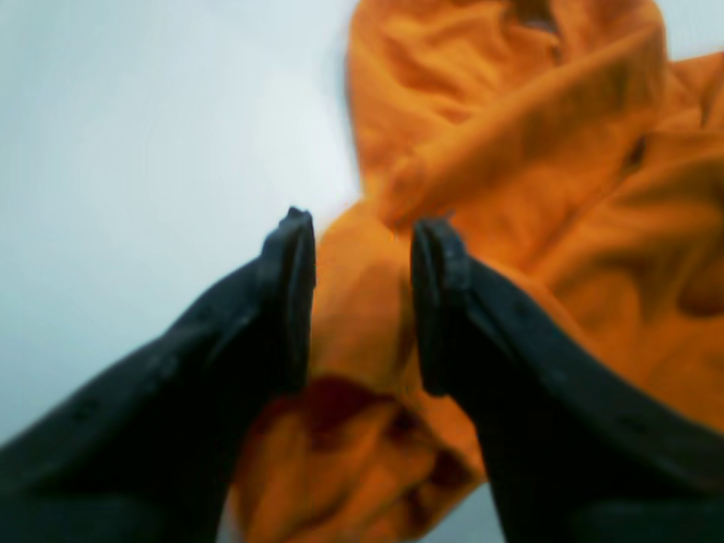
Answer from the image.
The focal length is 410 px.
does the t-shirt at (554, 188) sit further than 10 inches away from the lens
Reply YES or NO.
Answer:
NO
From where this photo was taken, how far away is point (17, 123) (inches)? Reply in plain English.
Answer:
Looks like 8.2 inches.
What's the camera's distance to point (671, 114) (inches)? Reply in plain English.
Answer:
It's roughly 8.1 inches from the lens.
